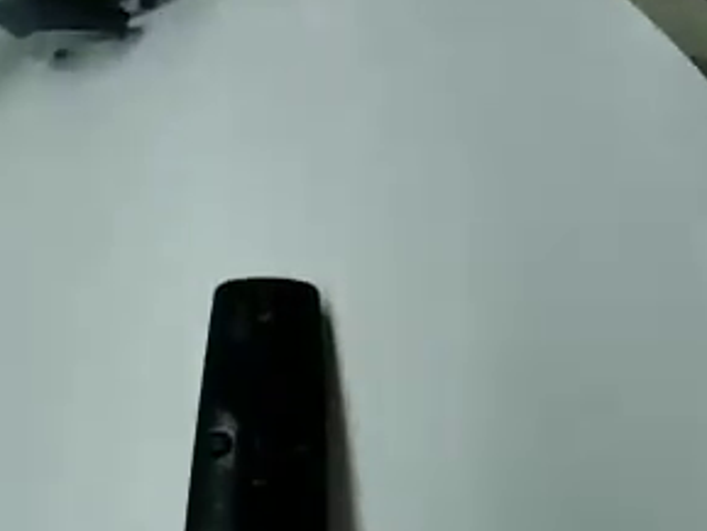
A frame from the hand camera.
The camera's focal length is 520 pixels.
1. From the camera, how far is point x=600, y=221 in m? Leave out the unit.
0.216
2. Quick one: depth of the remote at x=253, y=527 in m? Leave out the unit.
0.108
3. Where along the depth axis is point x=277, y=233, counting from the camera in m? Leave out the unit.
0.215
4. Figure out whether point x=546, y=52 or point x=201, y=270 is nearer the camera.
point x=201, y=270
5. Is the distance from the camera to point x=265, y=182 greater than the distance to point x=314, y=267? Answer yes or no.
yes
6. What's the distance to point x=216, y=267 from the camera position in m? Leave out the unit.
0.206
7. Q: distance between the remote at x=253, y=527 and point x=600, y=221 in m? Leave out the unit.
0.193
